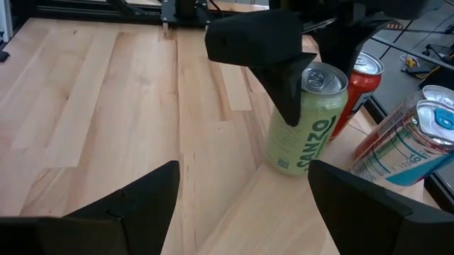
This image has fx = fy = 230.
- What about the pale green can at (304,123), within 20 cm of the jaw tips?
a: Yes b: No
- a
